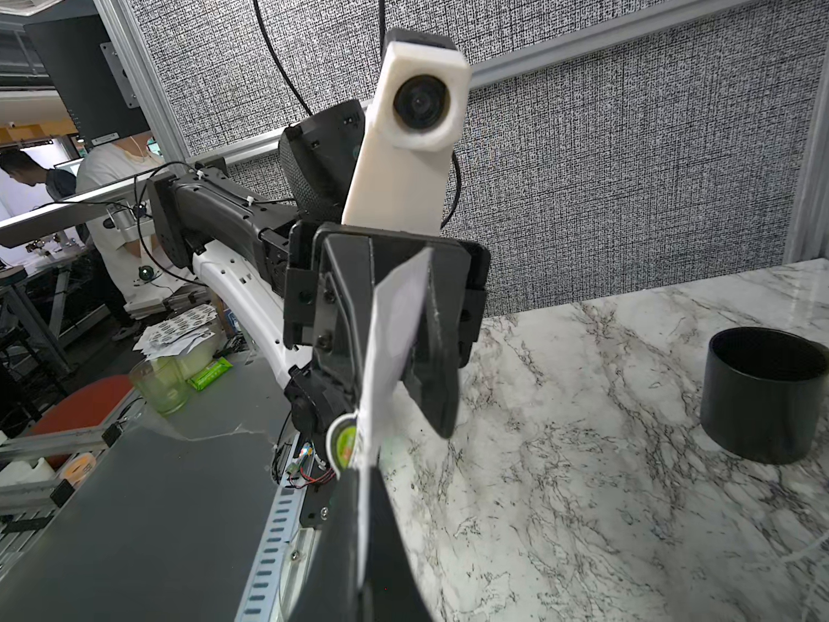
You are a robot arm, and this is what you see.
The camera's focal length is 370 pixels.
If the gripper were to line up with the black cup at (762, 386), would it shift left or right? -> right
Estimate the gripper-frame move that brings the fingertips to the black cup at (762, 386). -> 36.8 cm right, then 14.6 cm down, then 20.6 cm forward
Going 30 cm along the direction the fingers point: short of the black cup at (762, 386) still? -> no
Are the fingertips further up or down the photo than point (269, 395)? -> down
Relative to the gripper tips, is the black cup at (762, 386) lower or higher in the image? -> higher
